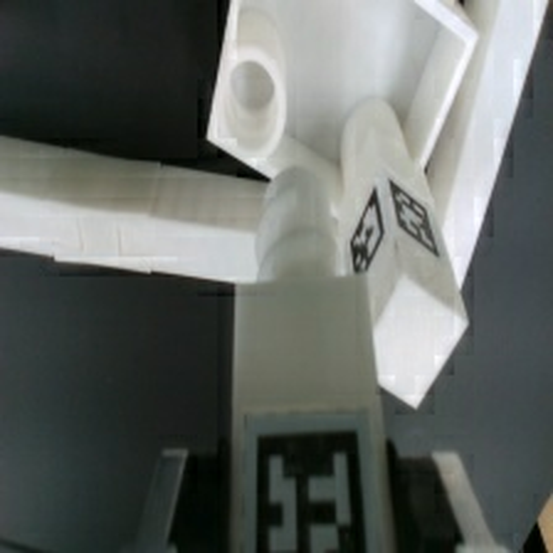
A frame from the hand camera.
**Out of the spot at <487, 386> and the spot at <494, 514>, which one is the farther away? Tell me briefly.**
It's the spot at <494, 514>.

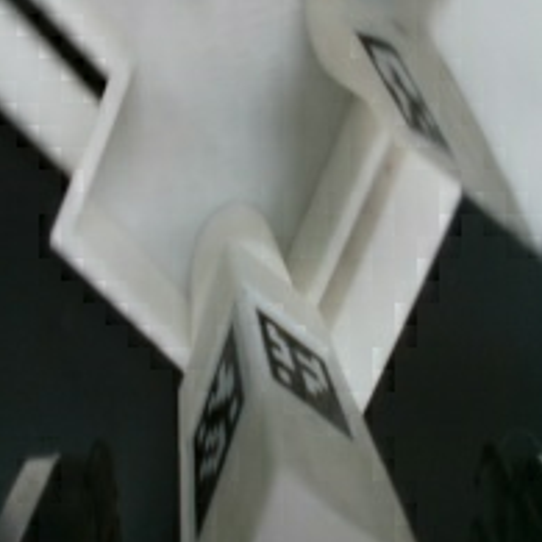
**Out of the spot at <251, 476> and the spot at <118, 432>, which one is the farther away? Tell me briefly.**
It's the spot at <118, 432>.

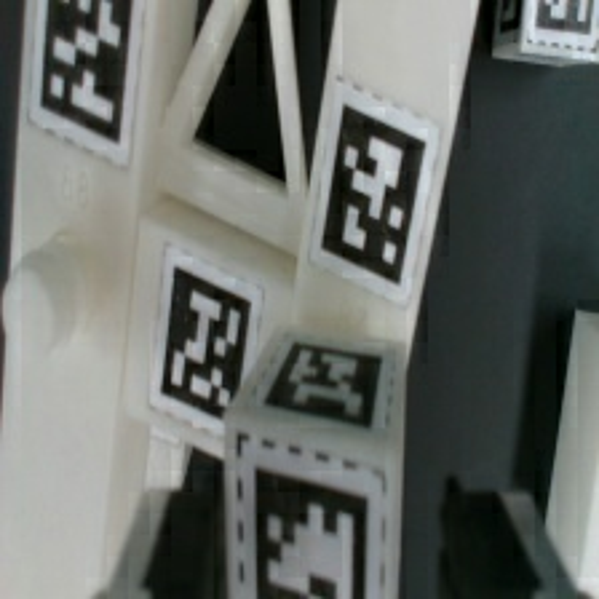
**Out of the spot at <488, 343> and the spot at <295, 89>, which one is the farther away? Tell me briefly.**
It's the spot at <488, 343>.

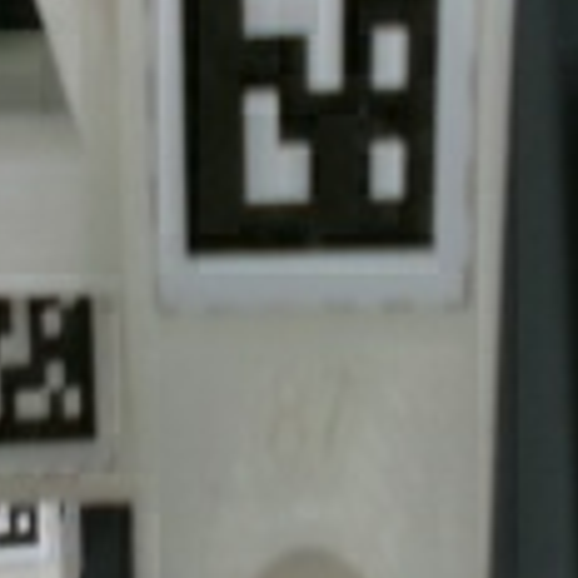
**Out of the spot at <72, 426> and the spot at <525, 450>, which one is the farther away? Tell me briefly.**
It's the spot at <525, 450>.

